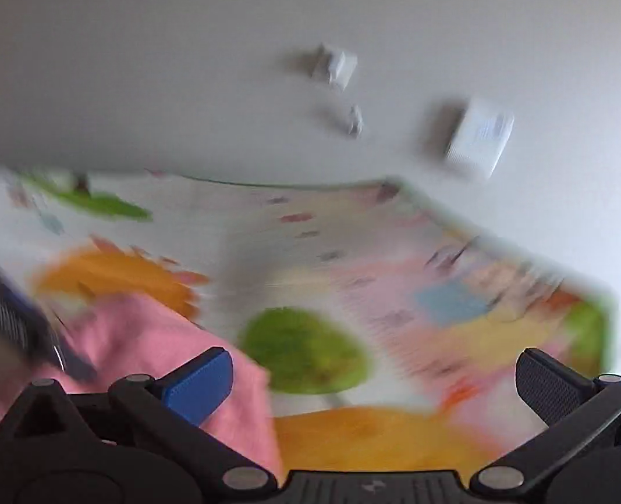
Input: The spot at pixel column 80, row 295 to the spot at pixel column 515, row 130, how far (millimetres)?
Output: 1001
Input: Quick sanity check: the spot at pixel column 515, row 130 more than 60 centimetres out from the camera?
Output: yes
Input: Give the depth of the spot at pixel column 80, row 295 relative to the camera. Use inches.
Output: 16.8
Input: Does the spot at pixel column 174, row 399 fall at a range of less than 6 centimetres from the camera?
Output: no
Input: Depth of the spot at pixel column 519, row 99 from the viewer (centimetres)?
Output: 95.2
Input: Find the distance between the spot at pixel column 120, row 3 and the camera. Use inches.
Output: 36.1
